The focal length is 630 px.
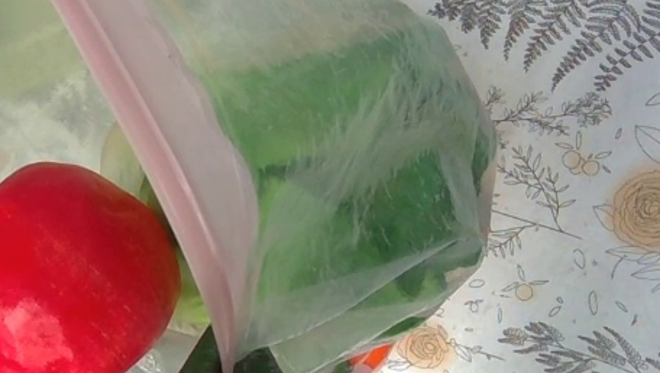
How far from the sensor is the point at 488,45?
38.2 cm

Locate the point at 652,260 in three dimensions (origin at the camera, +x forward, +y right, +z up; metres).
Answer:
(0.354, 0.168, -0.041)

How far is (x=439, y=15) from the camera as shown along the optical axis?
390 millimetres

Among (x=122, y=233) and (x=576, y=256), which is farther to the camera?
(x=576, y=256)

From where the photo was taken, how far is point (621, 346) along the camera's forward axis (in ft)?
1.164

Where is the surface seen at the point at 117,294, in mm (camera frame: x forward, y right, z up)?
(166, -59, -30)

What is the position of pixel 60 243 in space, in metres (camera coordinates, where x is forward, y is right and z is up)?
(0.160, -0.073, -0.015)

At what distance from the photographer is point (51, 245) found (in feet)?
0.522

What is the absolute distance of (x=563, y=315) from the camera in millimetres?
364

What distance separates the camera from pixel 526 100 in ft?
1.231

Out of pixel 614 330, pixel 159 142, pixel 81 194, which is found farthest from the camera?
pixel 614 330

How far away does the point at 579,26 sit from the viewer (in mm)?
370

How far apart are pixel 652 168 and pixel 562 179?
4.2 centimetres

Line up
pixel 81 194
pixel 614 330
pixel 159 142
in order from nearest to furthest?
1. pixel 159 142
2. pixel 81 194
3. pixel 614 330

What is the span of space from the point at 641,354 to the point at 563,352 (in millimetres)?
37

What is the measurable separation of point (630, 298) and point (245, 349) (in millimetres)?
298

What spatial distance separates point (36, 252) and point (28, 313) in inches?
0.64

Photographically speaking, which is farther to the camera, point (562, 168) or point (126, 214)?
point (562, 168)

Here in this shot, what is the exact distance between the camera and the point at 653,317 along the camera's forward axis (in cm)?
35.2

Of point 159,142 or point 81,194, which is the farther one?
point 81,194

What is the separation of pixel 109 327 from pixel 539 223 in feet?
0.890

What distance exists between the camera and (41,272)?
156mm
